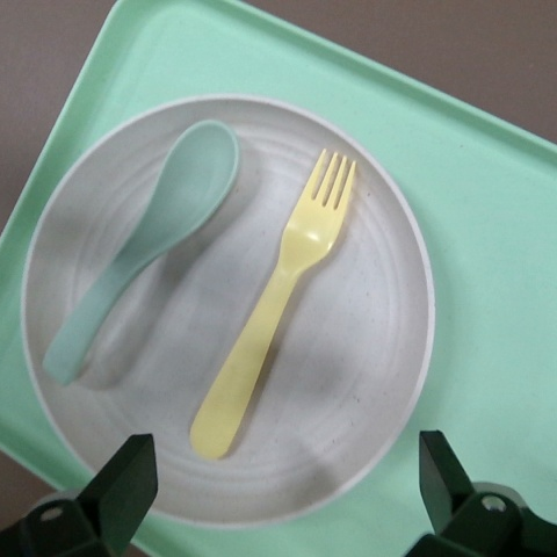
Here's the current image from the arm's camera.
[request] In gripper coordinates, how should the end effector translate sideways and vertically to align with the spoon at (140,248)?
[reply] left: 7.3 centimeters, up: 6.9 centimeters
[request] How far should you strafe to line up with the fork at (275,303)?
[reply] left: 0.9 centimeters
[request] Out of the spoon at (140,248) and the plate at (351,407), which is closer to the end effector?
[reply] the plate
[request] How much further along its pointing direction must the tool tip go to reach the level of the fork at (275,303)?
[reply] around 5.6 centimeters
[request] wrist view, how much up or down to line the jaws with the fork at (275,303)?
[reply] up: 4.3 centimeters
